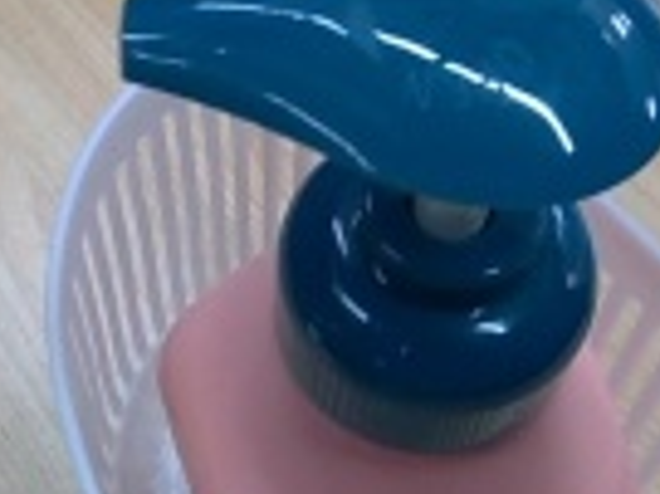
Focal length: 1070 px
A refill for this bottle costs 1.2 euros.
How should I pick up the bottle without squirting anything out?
Grip it around its body or collar and avoid pressing down on the pump head.
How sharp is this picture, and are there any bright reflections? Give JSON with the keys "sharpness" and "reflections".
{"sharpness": "soft and slightly blurry", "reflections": true}
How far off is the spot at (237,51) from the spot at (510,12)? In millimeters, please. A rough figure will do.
24 mm
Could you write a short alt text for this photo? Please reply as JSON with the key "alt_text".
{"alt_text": "Close-up of a pink bottle with a glossy blue pump top, standing in a pale slotted basket"}
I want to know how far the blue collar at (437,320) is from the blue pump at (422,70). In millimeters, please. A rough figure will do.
39 mm
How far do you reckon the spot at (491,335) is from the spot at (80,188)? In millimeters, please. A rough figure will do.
76 mm
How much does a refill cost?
1.2 euros
